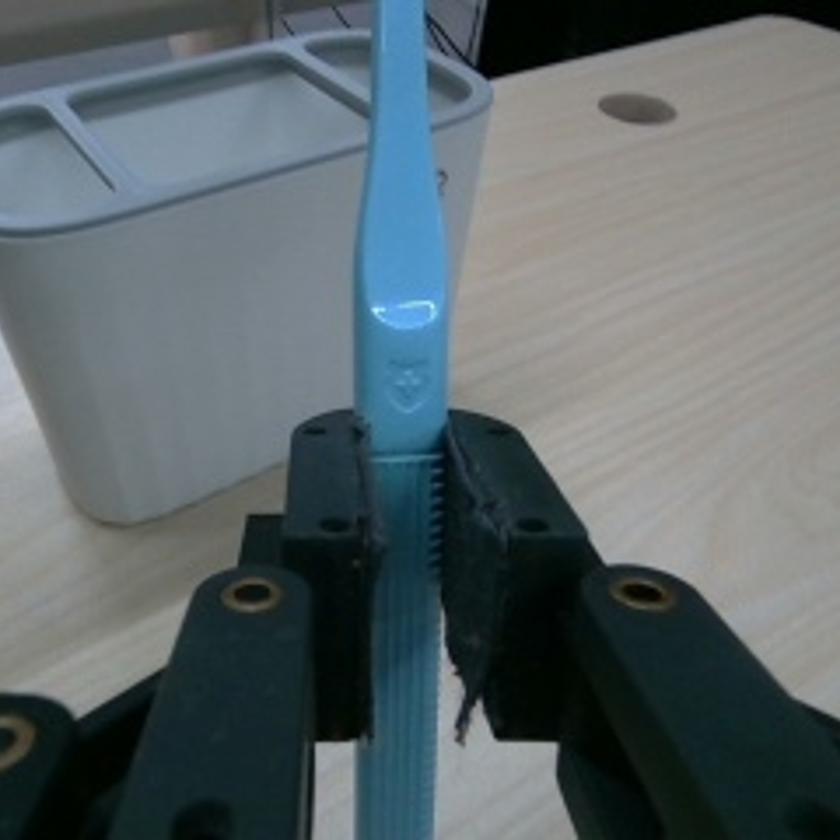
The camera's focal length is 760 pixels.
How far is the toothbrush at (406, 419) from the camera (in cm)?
9.5
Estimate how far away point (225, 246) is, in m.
0.19
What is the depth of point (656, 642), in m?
0.06
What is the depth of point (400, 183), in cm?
9.2
